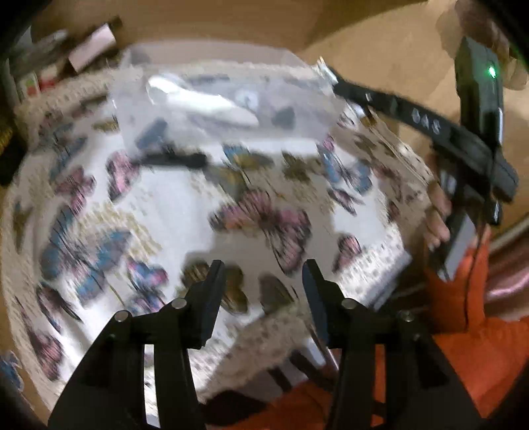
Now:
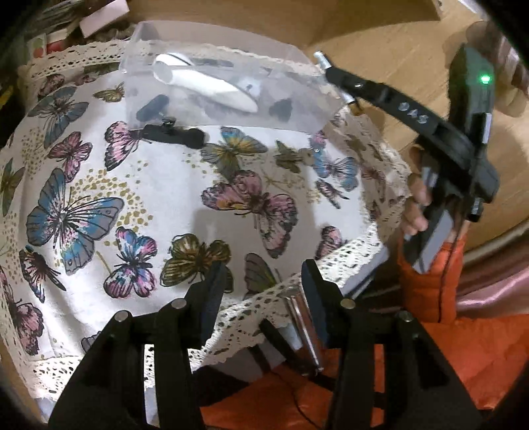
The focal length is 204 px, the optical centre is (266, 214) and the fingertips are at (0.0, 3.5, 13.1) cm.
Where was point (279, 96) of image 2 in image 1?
[280, 105]
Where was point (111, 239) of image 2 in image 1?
[122, 271]
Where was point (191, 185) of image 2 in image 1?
[198, 210]
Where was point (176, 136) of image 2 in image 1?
[177, 161]
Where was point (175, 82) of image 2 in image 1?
[171, 104]
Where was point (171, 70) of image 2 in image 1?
[165, 93]
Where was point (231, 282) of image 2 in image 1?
[246, 304]
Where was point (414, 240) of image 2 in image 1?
[437, 251]
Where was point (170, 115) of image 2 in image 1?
[169, 140]
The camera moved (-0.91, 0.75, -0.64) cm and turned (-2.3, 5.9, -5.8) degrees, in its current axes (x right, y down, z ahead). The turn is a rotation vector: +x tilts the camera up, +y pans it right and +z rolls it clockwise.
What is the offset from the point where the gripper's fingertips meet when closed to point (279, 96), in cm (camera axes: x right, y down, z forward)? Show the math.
Match in image 1: (280, 105)
Lens distortion: too large to triangulate
Depth ≈ 18.7 cm
Right of the camera ≈ 1.4 cm
Down from the camera ≈ -12.3 cm
From the fingertips = (right, down, depth) - fingertips = (1.4, -12.3, 18.7) - (0.0, 3.5, 13.1) = (1.4, -15.8, 5.6) cm
Would closing now pinch that exact spot? no
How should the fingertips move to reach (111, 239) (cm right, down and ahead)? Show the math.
Match in image 1: (122, 271)
Lens distortion: significant, but it mostly cancels in the depth
Without the rotation = (122, 271) rotated by (2.3, -5.9, 5.8) degrees = (84, 250)
Shift in x = 84 - 111 = -27 px
Pixels from centre = 84 - 266 = -182 px
Depth = (focal length * move right - pixels from centre * move ahead) / shift = (204 * (-0.91) - (-182) * (-0.64)) / (-27) = (-185.64 - 116.48) / (-27) = -302.12 / (-27) = 11.2 cm
Right of the camera ≈ -10.8 cm
Down from the camera ≈ 1.8 cm
From the fingertips = (right, down, depth) - fingertips = (-10.8, 1.8, 11.2) - (0.0, 3.5, 13.1) = (-10.8, -1.7, -1.9) cm
Would closing now pinch that exact spot? no
